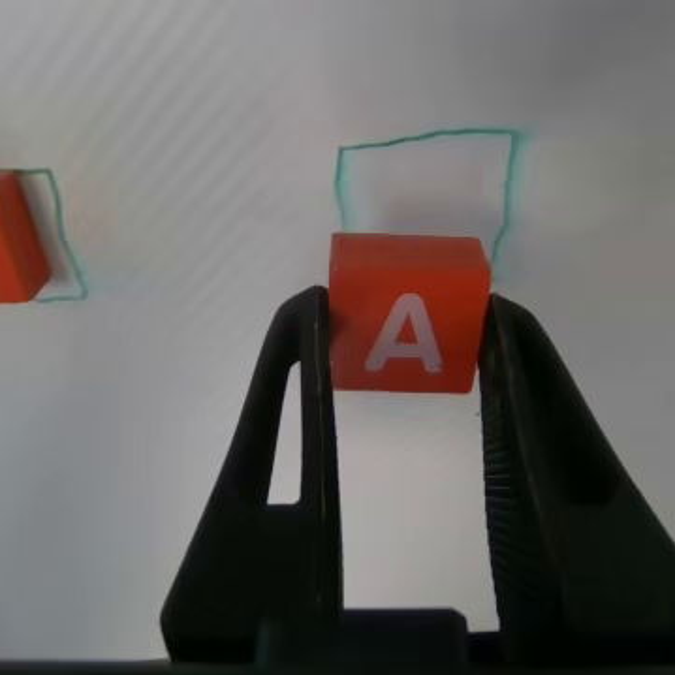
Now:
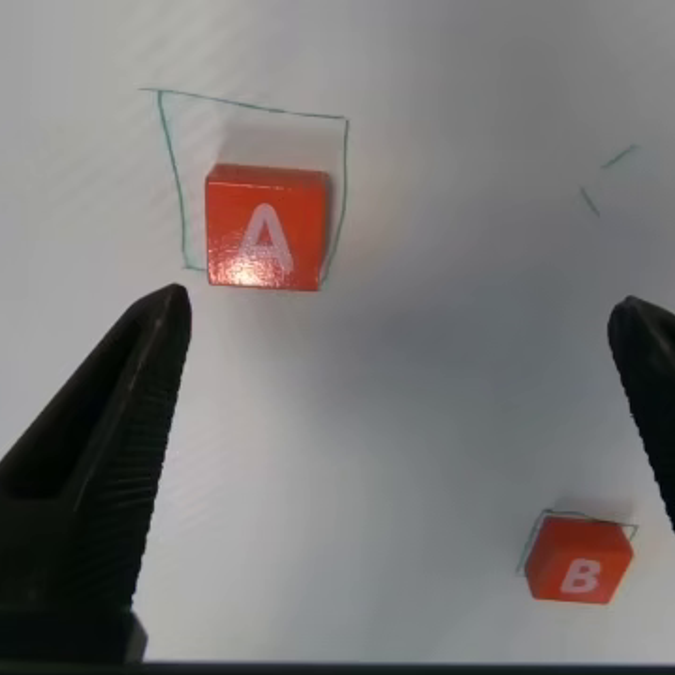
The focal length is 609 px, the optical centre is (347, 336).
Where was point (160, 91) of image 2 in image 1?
out of view
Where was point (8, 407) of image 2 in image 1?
out of view
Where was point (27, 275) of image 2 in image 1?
out of view
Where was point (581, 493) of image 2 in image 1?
out of view
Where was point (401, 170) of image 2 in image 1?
out of view
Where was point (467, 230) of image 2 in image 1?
out of view
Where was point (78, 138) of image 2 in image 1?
out of view
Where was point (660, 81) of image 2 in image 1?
out of view
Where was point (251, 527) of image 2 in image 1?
out of view
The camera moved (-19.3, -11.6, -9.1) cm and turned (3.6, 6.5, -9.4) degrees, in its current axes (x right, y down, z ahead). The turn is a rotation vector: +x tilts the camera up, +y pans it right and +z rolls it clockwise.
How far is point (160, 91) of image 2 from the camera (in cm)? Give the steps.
Match in image 1: out of view, so can't triangulate
Depth by eye ≈ 15.2 cm
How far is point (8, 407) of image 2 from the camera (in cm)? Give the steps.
Match in image 1: out of view, so can't triangulate
Depth by eye ≈ 19.9 cm
